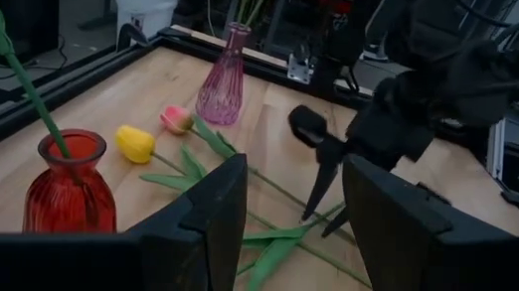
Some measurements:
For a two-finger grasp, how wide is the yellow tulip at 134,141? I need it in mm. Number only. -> 41
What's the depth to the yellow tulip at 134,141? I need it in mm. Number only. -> 354
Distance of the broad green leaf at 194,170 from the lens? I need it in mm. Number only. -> 370
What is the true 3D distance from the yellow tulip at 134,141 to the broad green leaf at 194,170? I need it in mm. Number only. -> 73
